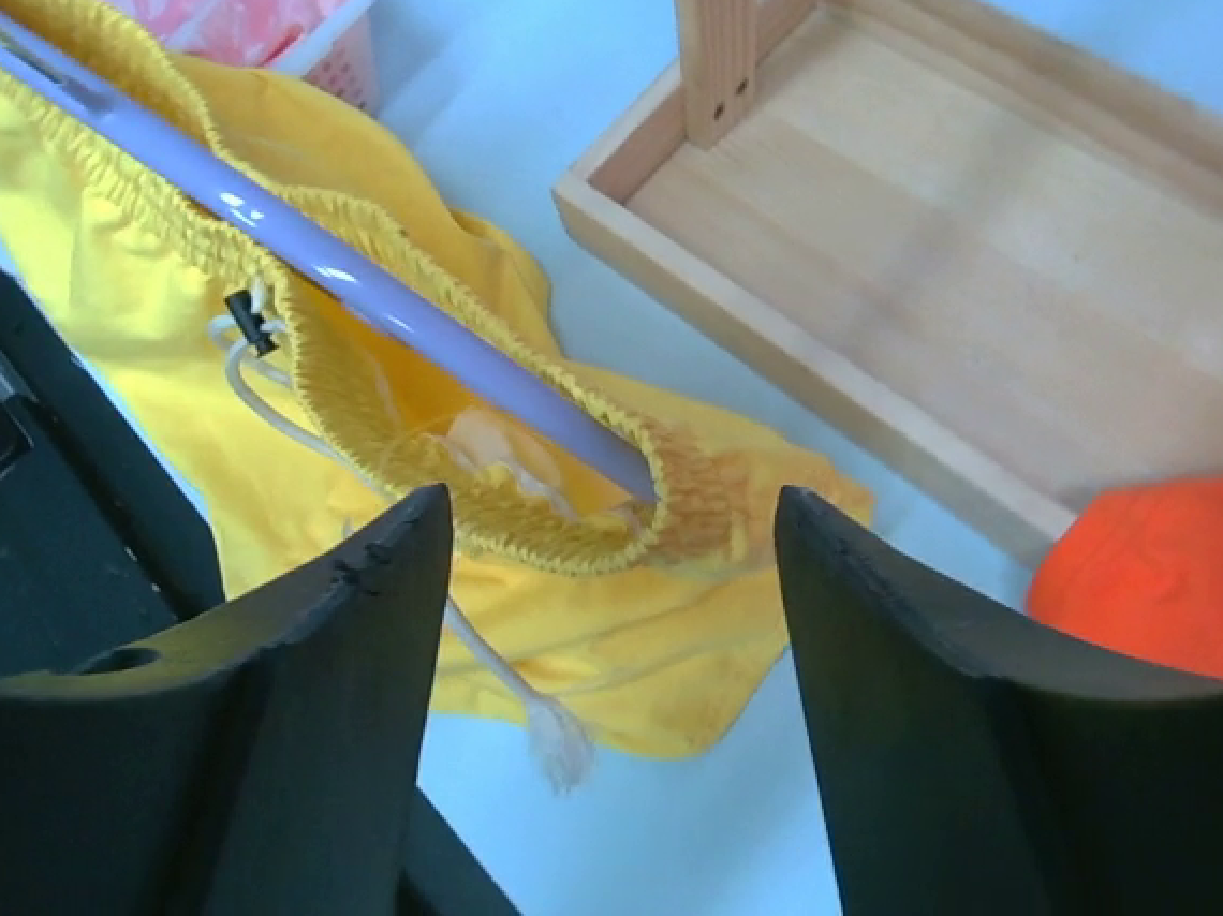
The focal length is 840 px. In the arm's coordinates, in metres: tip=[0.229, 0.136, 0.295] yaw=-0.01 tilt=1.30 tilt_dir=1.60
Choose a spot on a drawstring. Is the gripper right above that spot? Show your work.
Drawstring: at (561, 743)
Going straight down, the gripper lands at: (688, 657)
Gap right in the picture: about -0.063 m
Gap up in the picture: about -0.034 m
Picture right, in the arm's axes = (cos(yaw), sin(yaw)) = (cos(-0.01), sin(-0.01)) = (1.000, -0.010)
Picture up, in the arm's axes = (-sin(yaw), cos(yaw)) = (0.010, 1.000)
Move = gap right * picture right + gap up * picture up = -0.063 * (1.000, -0.010) + (-0.034) * (0.010, 1.000) = (-0.063, -0.033) m
Goal = tip + move = (0.229, 0.136) + (-0.063, -0.033) = (0.166, 0.103) m
Length of the move = sqrt((-0.063)^2 + (-0.033)^2) = 0.071 m
Lined up (within 0.02 m)? 0.071 >= 0.02, so no
